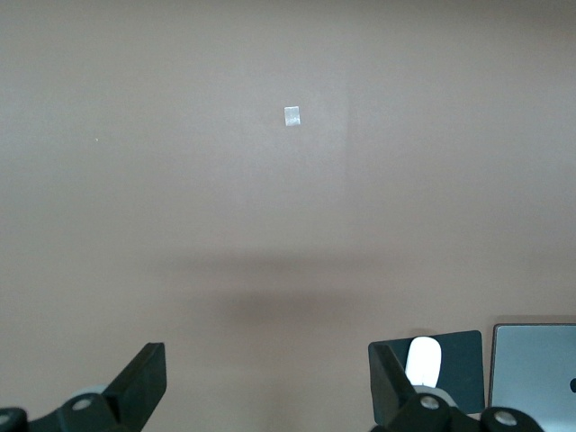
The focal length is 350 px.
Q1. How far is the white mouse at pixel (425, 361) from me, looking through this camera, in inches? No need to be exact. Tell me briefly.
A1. About 24 inches.

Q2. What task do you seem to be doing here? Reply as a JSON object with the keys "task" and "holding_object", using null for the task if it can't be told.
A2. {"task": null, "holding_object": false}

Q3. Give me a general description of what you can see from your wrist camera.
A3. I'm looking at a mostly bare, pale beige-grey surface with a tiny whitish square on it near the top centre. At the lower right there is a white mouse on a dark pad, next to part of a closed silver laptop. My two black gripper fingers reach in from the bottom edge, well apart.

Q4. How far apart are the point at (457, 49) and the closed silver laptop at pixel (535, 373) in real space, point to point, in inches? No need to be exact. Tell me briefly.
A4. roughly 23 inches

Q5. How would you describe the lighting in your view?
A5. Soft and dim, with faint reflections

